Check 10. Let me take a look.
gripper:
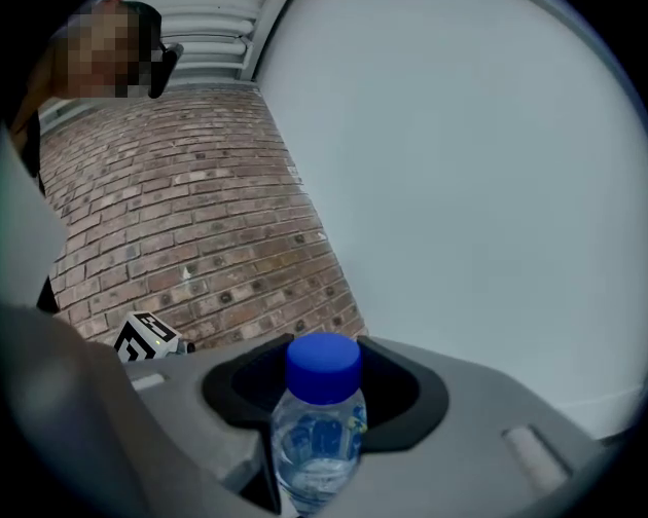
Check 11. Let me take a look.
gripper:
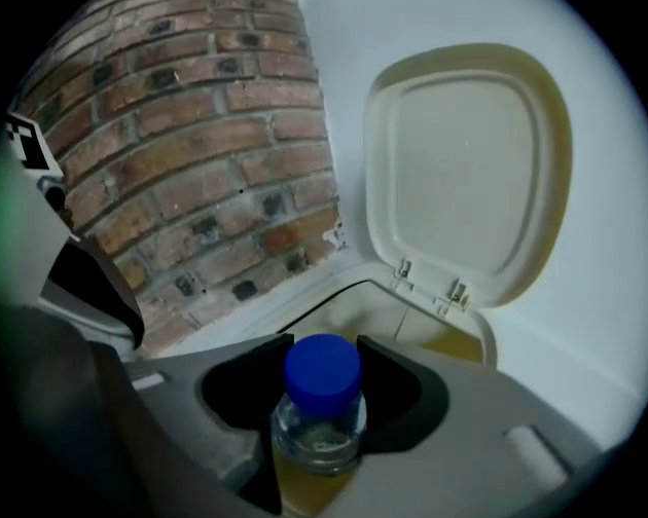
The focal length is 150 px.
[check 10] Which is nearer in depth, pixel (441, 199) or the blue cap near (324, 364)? the blue cap near (324, 364)
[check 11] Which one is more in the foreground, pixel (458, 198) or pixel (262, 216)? pixel (458, 198)
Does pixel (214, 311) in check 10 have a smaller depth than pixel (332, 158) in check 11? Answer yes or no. no
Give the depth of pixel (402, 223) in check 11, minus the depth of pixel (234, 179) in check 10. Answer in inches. -14.0 inches
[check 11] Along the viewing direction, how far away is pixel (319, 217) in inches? 12.5 inches
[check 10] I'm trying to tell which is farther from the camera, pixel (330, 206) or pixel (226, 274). pixel (330, 206)
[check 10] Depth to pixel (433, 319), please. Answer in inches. 15.5 inches
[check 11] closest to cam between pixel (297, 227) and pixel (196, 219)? pixel (196, 219)
